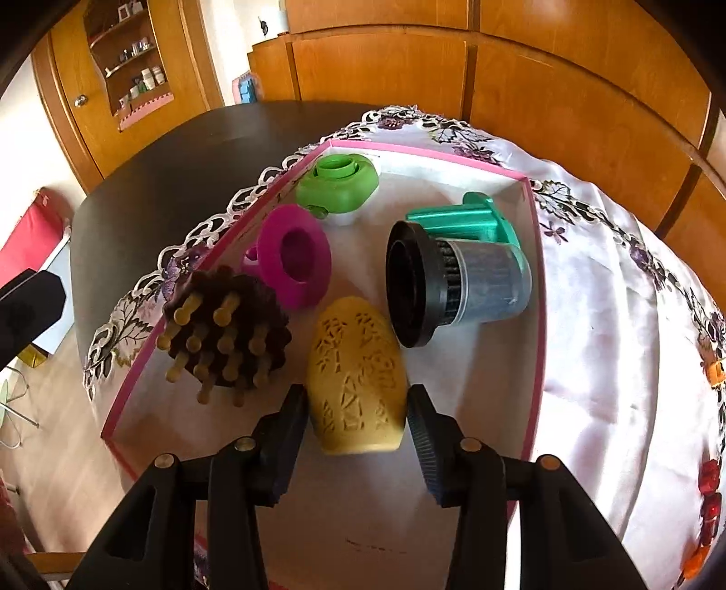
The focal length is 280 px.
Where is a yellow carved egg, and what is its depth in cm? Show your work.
Pixel: (356, 377)
Endpoints: (305, 378), (405, 371)
Span in pixels = √((405 - 305)² + (378 - 371)²) = 100 px
Physical span ≈ 4.1 cm
Depth = focal length · physical span / span in pixels = 280 · 4.1 / 100 = 11.5 cm
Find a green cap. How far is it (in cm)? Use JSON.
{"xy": [338, 182], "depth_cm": 16.7}
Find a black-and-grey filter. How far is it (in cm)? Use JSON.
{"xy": [454, 286], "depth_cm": 11.2}
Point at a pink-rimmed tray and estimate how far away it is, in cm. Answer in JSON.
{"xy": [538, 318], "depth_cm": 11.7}
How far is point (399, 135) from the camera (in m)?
0.286
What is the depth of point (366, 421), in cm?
9.9
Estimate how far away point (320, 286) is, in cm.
15.8
